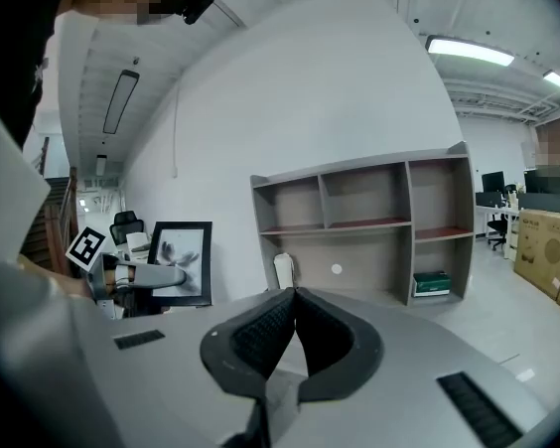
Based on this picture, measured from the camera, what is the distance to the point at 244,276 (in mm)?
992

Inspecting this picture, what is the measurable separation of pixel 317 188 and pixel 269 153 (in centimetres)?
32.5

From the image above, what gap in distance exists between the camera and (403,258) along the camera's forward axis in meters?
0.494

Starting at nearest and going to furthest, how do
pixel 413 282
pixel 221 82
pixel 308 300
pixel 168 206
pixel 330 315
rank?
pixel 330 315 < pixel 308 300 < pixel 413 282 < pixel 221 82 < pixel 168 206

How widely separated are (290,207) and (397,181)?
50.3 centimetres

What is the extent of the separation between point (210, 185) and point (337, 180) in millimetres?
847

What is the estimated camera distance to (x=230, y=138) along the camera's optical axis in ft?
2.836

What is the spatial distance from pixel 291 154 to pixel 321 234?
0.422 metres

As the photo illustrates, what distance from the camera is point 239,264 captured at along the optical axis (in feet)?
3.262

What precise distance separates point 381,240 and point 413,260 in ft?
0.557

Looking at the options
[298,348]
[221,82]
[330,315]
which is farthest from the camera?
[221,82]

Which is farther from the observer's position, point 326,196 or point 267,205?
point 267,205

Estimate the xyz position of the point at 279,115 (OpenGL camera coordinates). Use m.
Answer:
(-0.013, 0.575, -0.686)

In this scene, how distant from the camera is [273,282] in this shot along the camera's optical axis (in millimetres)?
767

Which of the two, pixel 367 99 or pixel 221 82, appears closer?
pixel 367 99

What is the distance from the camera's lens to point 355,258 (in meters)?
0.631

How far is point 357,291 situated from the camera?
2.085ft

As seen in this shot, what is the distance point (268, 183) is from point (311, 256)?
41.3 centimetres

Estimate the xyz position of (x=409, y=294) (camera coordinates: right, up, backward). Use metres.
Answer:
(0.481, -0.279, -0.424)

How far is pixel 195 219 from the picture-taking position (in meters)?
1.166

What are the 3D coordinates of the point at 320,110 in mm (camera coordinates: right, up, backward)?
(183, 540, -585)

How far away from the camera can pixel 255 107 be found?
29.34 inches

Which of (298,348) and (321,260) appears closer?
(298,348)
